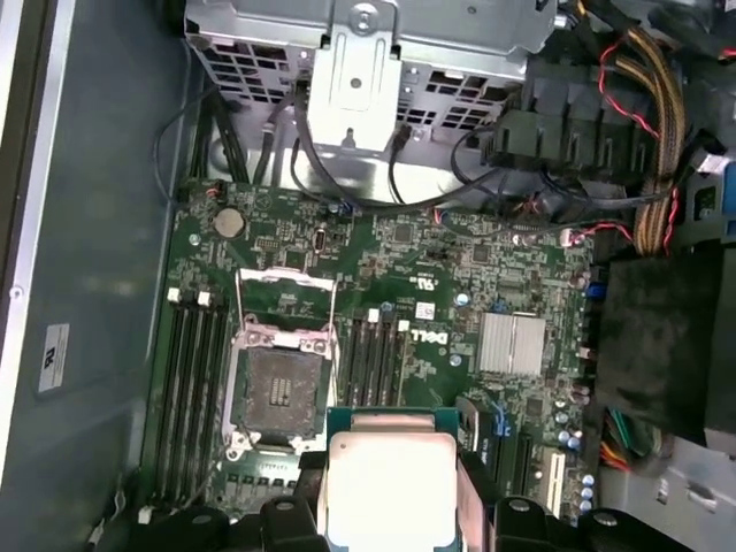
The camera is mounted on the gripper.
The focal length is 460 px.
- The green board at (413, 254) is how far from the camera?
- Roughly 0.331 meters
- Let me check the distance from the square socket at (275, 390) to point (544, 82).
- Roughly 0.258 meters
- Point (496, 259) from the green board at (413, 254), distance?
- Roughly 0.061 meters
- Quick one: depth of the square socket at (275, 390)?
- Roughly 0.319 meters
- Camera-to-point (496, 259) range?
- Roughly 0.333 meters
